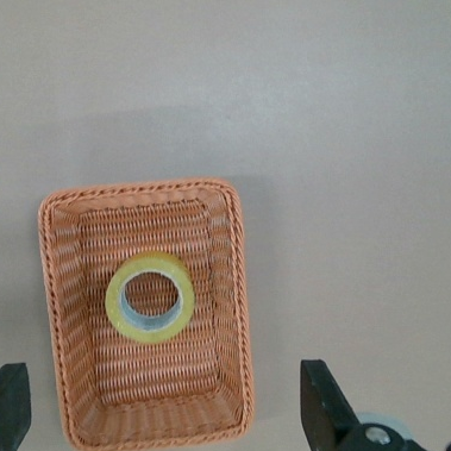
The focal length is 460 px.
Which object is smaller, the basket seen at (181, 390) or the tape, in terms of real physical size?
The tape.
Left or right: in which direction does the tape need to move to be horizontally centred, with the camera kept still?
Right.
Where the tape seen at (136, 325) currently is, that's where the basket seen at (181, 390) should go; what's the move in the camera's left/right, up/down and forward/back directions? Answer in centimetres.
5.6 cm to the left, 10.3 cm up, 4.8 cm back.
